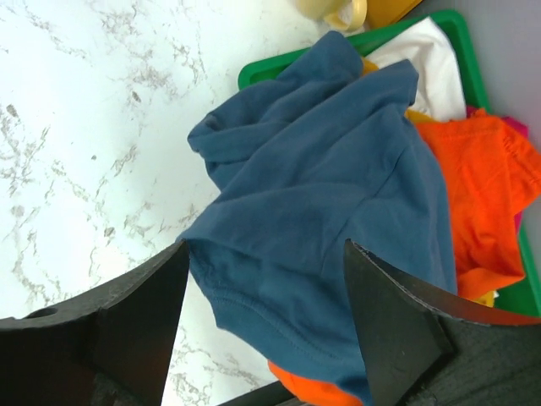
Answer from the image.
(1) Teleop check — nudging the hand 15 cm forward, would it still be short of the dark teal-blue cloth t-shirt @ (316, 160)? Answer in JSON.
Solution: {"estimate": false}
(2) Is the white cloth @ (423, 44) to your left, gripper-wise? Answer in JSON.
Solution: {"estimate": false}
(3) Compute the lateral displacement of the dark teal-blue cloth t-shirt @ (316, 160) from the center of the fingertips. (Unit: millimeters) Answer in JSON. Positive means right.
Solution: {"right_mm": 38}
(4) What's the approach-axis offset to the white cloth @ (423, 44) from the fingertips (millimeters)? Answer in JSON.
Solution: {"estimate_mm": 255}
